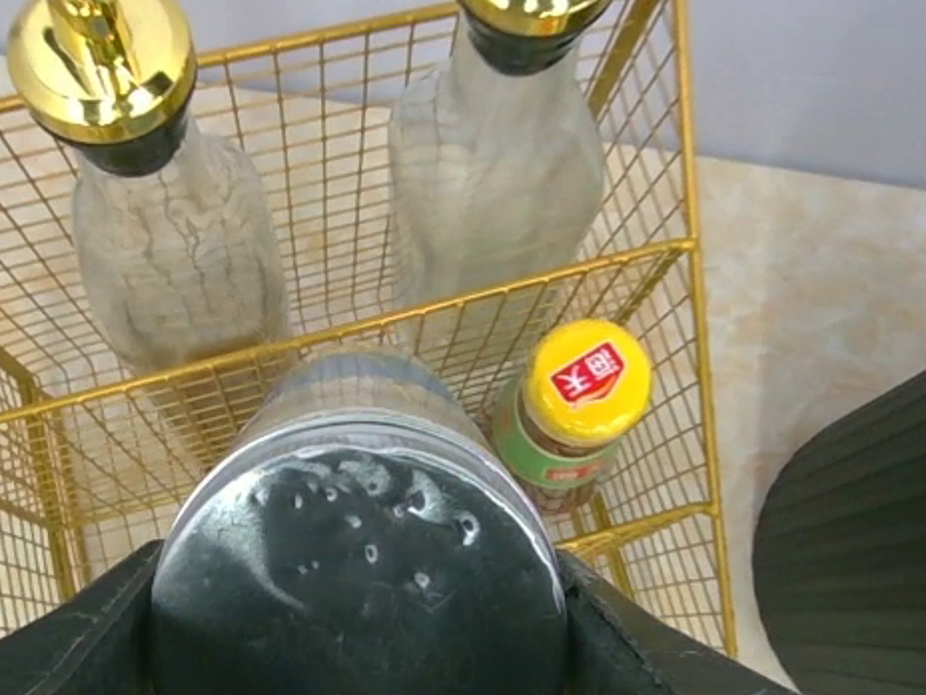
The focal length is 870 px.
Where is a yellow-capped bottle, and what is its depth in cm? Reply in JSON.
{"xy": [573, 404], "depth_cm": 22.5}
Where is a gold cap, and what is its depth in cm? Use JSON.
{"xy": [96, 48], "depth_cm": 15.7}
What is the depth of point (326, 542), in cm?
11.0
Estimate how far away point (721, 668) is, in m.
0.093
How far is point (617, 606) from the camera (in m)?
0.113
